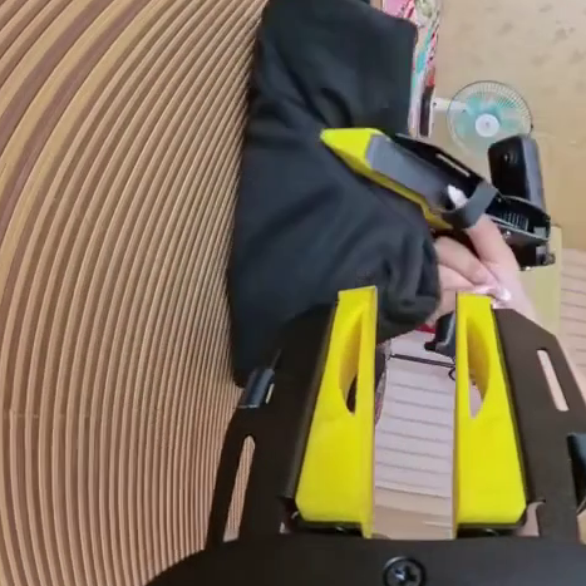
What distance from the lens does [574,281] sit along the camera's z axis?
233.4cm

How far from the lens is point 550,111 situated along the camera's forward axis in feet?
4.186

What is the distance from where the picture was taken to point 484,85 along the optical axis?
1151 mm

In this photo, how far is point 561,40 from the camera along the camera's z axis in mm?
912

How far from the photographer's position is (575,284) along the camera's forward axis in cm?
232.8

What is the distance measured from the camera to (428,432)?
8.225 feet

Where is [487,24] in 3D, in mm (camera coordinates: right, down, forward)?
(669, -1103, 1024)

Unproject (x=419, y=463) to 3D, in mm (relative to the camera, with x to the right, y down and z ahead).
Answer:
(937, 1384, 2511)

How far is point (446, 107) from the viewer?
4.464 ft

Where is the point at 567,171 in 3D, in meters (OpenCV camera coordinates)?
(1.579, -0.773, 1.590)

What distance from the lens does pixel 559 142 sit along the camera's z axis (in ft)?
4.678

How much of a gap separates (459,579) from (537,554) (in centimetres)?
1.4

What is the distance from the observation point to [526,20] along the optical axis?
922 mm
